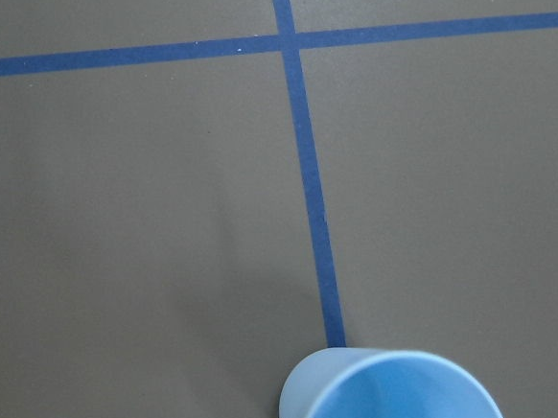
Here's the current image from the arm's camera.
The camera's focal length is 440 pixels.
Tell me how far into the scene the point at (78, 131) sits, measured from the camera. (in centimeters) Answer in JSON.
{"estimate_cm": 23.2}
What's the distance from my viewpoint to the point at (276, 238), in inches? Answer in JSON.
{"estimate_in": 9.3}
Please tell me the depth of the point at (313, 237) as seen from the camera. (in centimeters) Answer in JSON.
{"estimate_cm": 23.9}
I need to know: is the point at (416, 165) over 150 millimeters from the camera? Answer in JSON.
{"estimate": true}
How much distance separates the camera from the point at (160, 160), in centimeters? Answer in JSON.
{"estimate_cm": 23.5}
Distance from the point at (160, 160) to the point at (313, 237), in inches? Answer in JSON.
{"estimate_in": 3.6}
